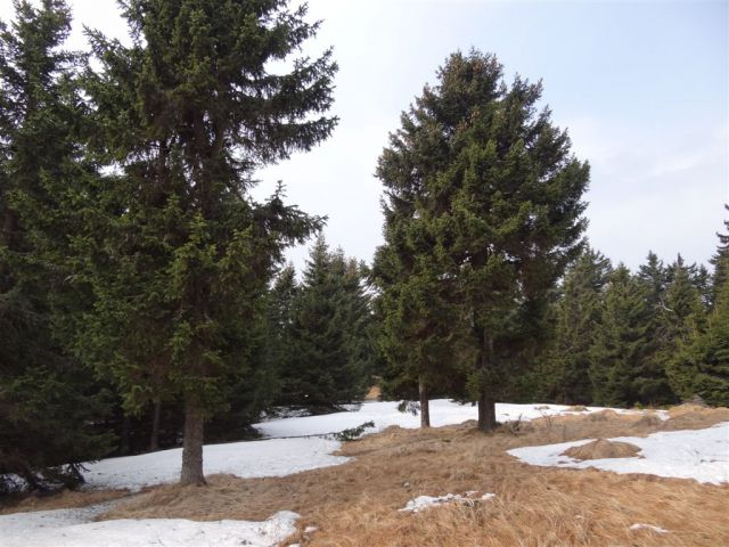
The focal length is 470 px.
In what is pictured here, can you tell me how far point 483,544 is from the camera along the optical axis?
173 inches

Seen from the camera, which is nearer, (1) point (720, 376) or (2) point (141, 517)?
(2) point (141, 517)

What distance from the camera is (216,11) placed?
25.2 feet

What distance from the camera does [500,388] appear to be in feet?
37.2

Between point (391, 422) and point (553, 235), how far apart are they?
12.4 m

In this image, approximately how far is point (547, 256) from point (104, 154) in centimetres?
962

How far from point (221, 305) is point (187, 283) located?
0.66 m

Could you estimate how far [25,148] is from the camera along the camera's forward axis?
8.62m

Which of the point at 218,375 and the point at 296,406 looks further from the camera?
the point at 296,406

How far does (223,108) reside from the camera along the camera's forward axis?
779cm

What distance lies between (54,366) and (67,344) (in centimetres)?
191

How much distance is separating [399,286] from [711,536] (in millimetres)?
8605

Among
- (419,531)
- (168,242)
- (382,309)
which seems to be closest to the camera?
(419,531)

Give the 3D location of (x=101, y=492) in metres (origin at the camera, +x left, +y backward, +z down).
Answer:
(5.07, -9.08, 4.24)

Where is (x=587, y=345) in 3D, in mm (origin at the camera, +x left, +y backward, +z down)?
(-17212, -36312, 5591)

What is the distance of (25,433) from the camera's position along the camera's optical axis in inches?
343

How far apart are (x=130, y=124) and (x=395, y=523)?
6637mm

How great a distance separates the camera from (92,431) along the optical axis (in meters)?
10.4

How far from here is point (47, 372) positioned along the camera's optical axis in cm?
852

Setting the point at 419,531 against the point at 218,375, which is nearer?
the point at 419,531

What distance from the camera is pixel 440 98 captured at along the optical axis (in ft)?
42.6

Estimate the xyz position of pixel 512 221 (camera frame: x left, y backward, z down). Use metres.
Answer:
(-3.21, -10.22, -1.13)

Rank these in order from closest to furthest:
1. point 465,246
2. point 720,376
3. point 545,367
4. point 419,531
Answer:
point 419,531 < point 465,246 < point 720,376 < point 545,367
